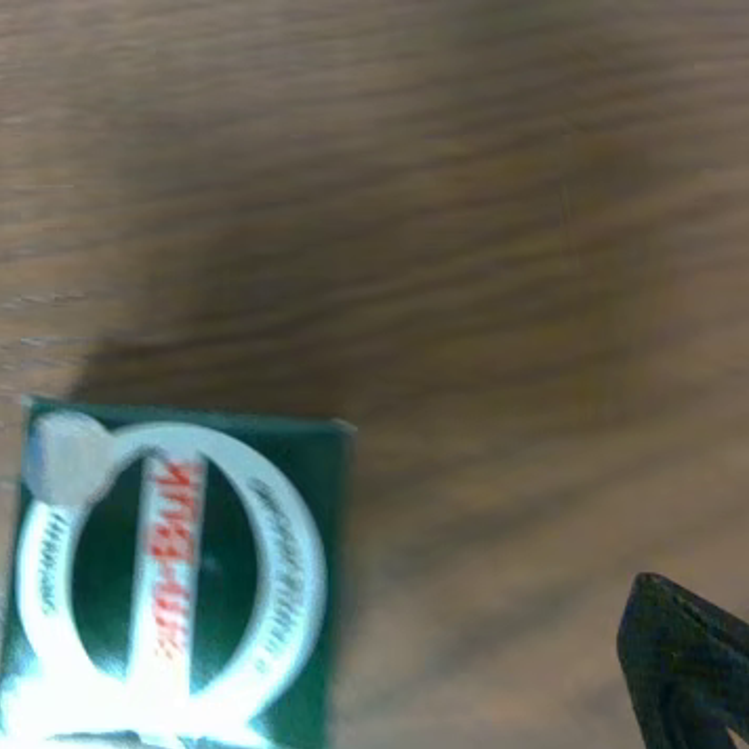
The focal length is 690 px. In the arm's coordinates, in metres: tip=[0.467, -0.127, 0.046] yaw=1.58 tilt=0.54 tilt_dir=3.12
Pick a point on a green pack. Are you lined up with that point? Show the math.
Green pack: pixel (167, 649)
Spot straight below the gripper: (281, 586)
Offset right in the picture ≈ -0.020 m
Offset up in the picture ≈ -0.011 m
Picture right, in the arm's axes = (cos(yaw), sin(yaw)) = (cos(1.58), sin(1.58)) = (-0.009, 1.000)
Picture up, in the arm's axes = (-sin(yaw), cos(yaw)) = (-1.000, -0.009)
Move = offset right * picture right + offset up * picture up = -0.020 * (-0.009, 1.000) + (-0.011) * (-1.000, -0.009) = (0.011, -0.020) m
Goal = tip + move = (0.467, -0.127) + (0.011, -0.020) = (0.478, -0.147) m
Distance to move = sqrt(0.011^2 + (-0.020)^2) = 0.023 m
Lined up (within 0.02 m)? 0.023 >= 0.02, so no
